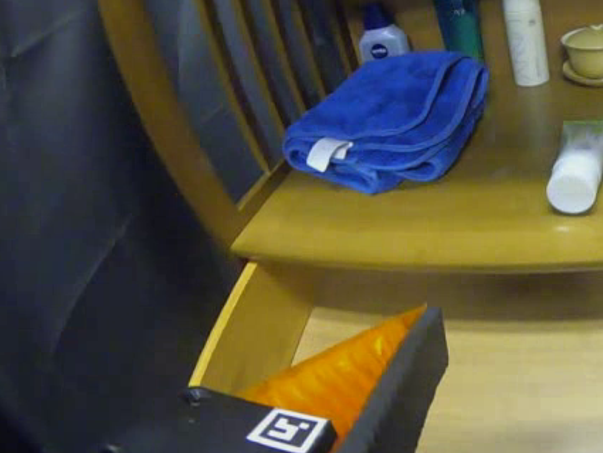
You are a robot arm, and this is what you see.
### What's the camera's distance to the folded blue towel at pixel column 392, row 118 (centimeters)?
roughly 41.5 centimetres

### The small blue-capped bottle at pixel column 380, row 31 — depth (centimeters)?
roughly 51.9 centimetres

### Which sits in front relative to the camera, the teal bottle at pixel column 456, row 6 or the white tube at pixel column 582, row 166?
the white tube

